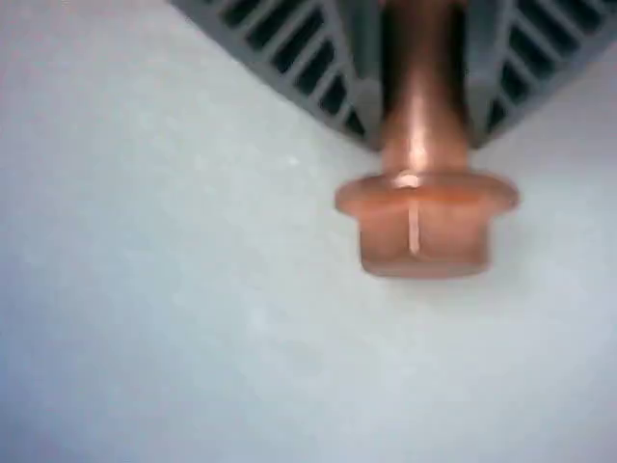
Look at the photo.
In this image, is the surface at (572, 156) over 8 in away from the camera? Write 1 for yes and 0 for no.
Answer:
0
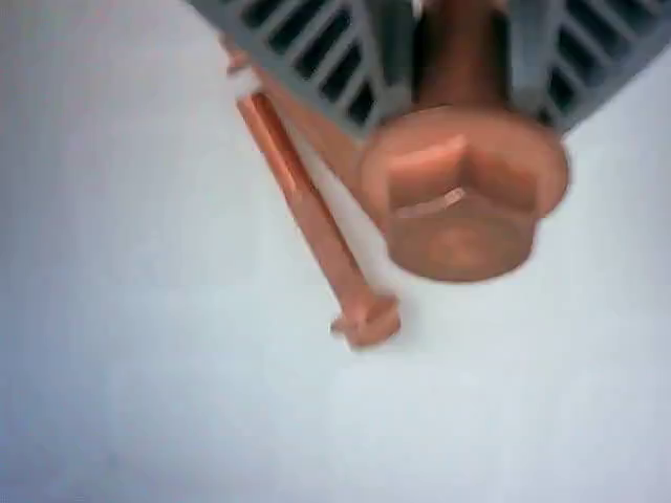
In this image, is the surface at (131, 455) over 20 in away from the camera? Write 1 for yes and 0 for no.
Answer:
0
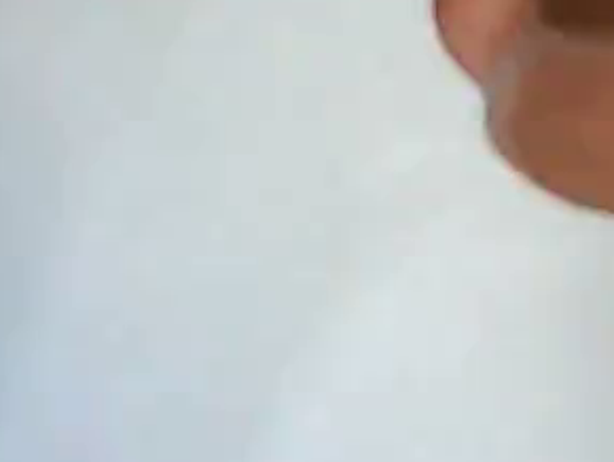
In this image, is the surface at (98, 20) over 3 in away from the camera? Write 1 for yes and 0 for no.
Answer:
1
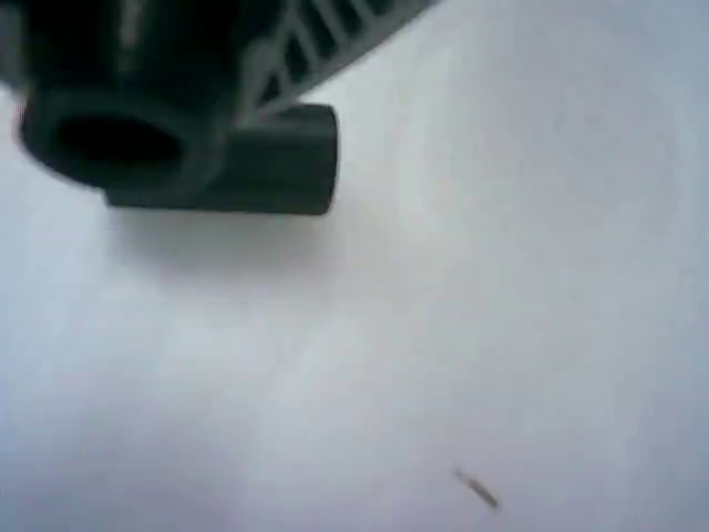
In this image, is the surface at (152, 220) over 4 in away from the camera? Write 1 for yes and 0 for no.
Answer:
1
